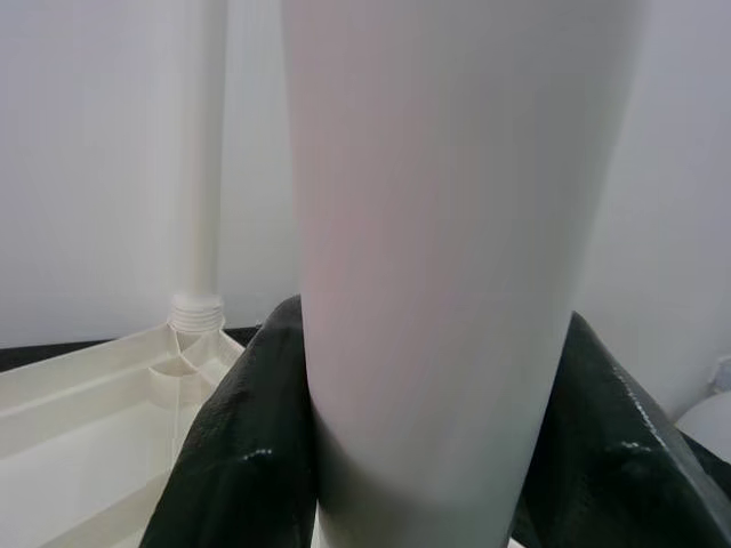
- Distance of pixel column 194, row 142 from the lens? Use centimetres. A rough figure will do.
- 35 cm
- Distance of pixel column 364, row 525 from the lens? Use centimetres. A rough figure will do.
- 6 cm
- Distance of pixel column 721, row 365 from the lens? Use centimetres. A rough figure will do.
- 85 cm
- Distance of pixel column 184, row 250 from the lens? Use centimetres. A rough figure will do.
- 36 cm
- Distance of pixel column 146, row 378 from the lens? Use centimetres. A rough figure will do.
- 38 cm
